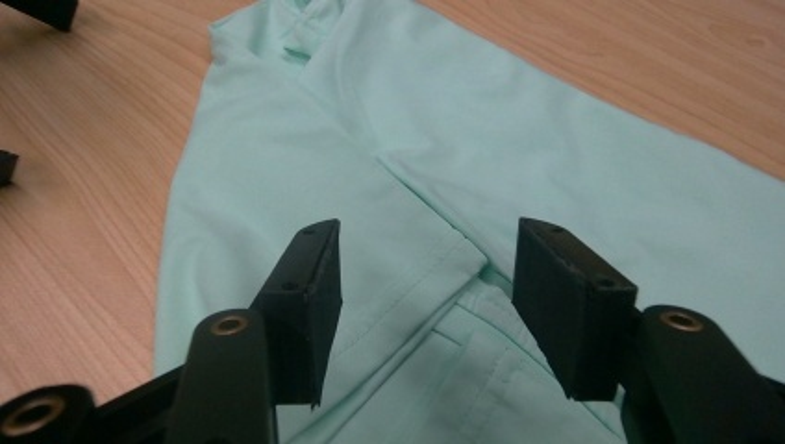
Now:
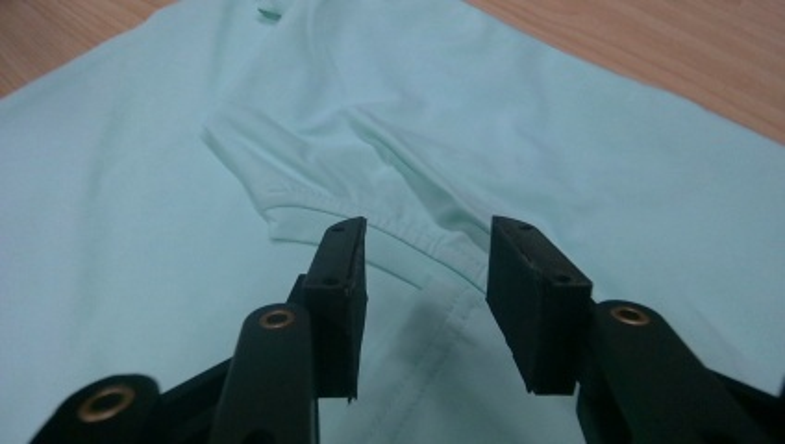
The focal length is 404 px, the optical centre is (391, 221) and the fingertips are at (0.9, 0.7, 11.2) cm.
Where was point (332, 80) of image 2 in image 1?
[361, 125]
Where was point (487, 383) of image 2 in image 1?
out of view
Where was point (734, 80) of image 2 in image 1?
[760, 126]
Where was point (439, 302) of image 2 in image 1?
[480, 364]
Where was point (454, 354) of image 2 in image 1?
[495, 419]
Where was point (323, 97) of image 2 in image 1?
[352, 143]
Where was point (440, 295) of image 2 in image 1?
[481, 356]
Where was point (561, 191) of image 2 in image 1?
[597, 243]
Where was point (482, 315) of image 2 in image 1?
[522, 378]
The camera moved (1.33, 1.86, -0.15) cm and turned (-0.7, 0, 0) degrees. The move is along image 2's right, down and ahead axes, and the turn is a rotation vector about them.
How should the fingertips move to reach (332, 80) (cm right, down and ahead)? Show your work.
Same point in image 1: (361, 125)
Lens distortion: small
With the camera's turn undone = (361, 125) rotated by (0.7, 0, 0) degrees = (361, 120)
Parallax in y = 120 - 80 = 40 px
Pixels from centre = 120 - 221 = -101 px
Depth = (focal length * move down - pixels from centre * move ahead) / parallax = (404 * 1.86 - (-101) * (-0.15)) / 40 = (751.44 - 15.15) / 40 = 736.29 / 40 = 18.4 cm
Right of the camera = (x - centre x) * depth / focal length = (332 - 391) * 18.4 / 404 = -2.7 cm
Down from the camera = (y - centre y) * depth / focal length = (80 - 221) * 18.4 / 404 = -6.4 cm
Offset = (right, down, depth) - fingertips = (-2.7, -6.4, 18.4) - (0.9, 0.7, 11.2) = (-3.6, -7.1, 7.2) cm
Would the fingertips close on that exact spot? no
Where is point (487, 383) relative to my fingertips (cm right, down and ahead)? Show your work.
Same point in image 1: out of view, so can't triangulate
Depth ~ 12.7 cm
Right of the camera = (x - centre x) * depth / focal length = (487 - 391) * 12.7 / 404 = 3.0 cm
Down from the camera = (y - centre y) * depth / focal length = (383 - 221) * 12.7 / 404 = 5.1 cm
Offset = (right, down, depth) - fingertips = (3.0, 5.1, 12.7) - (0.9, 0.7, 11.2) = (2.1, 4.4, 1.5) cm
Would the fingertips close on that exact spot? no
